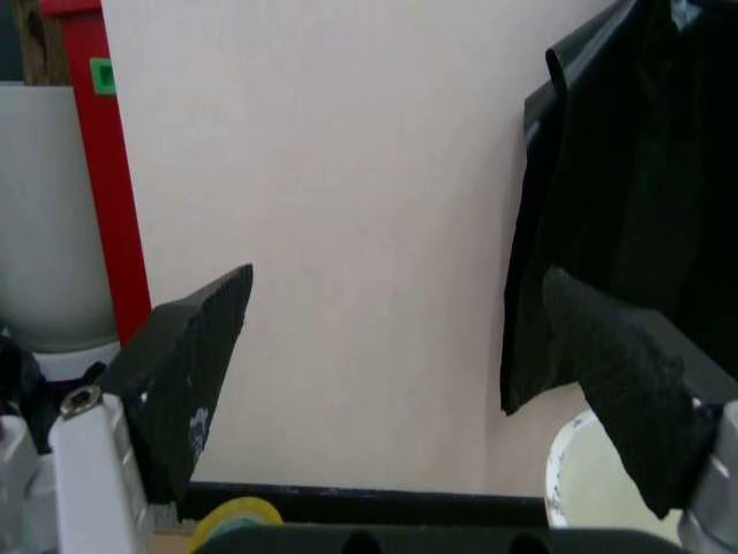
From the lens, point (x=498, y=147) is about 43.6 centimetres away.
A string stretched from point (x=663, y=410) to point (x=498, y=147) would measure 39.7 centimetres.
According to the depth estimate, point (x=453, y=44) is 40.9 centimetres from the camera.
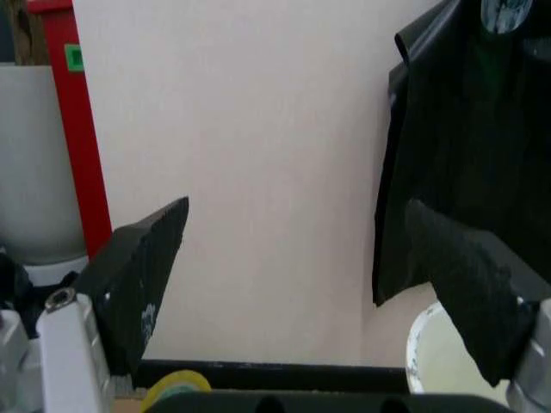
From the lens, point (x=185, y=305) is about 54.9 centimetres away.
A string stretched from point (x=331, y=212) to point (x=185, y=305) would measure 31.4 centimetres.
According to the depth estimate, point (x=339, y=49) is 41.7 centimetres from the camera.
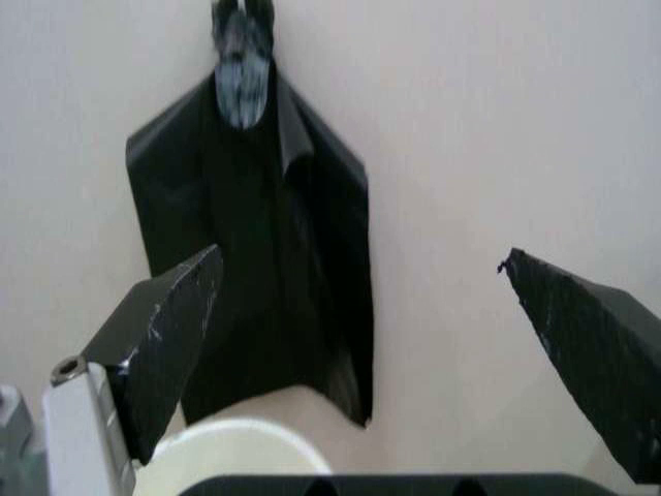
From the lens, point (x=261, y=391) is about 50.9 centimetres away.
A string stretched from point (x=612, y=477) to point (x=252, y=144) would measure 67.3 centimetres.
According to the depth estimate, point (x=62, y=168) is 47.7 centimetres from the camera.
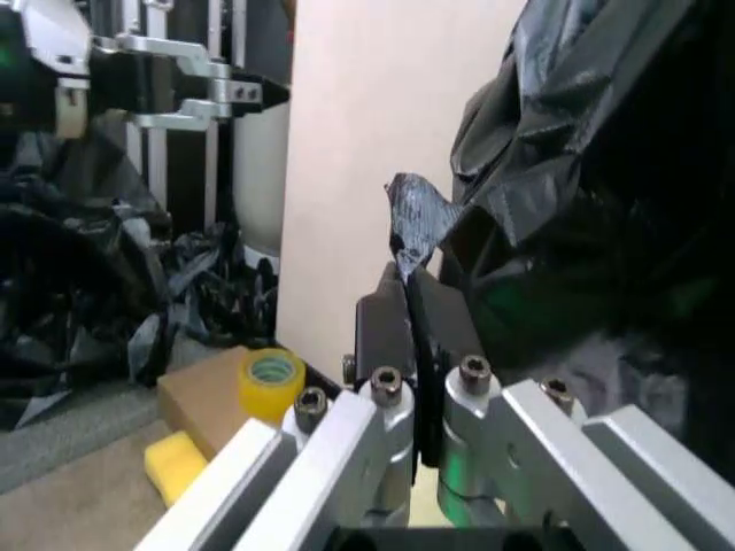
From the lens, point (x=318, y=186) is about 74.1 centimetres away.
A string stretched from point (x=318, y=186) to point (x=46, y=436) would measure 55.4 centimetres.
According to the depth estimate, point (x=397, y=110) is 61.3 centimetres from the camera.
